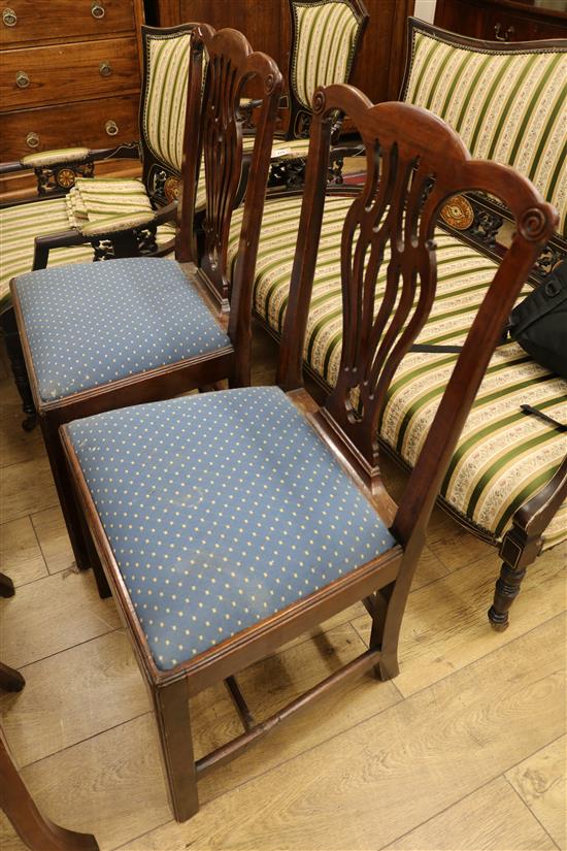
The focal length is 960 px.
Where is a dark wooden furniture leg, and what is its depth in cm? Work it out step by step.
Position in the image: (177, 748)
Opposite edges: (169, 685), (186, 819)
Apparent size = √((186 - 169)² + (819 - 685)²) = 135 px
True size ≈ 25.4 cm
Depth = focal length · true size / apparent size = 960 · 25.4 / 135 = 180.6 cm
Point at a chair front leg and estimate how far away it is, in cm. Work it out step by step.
Position in the image: (66, 492)
Opposite edges: (45, 418), (87, 568)
Apparent size = √((87 - 45)² + (568 - 418)²) = 156 px
True size ≈ 37.8 cm
Depth = focal length · true size / apparent size = 960 · 37.8 / 156 = 232.6 cm
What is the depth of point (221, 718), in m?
2.208
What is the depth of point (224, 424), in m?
2.010
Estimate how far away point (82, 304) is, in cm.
237.9
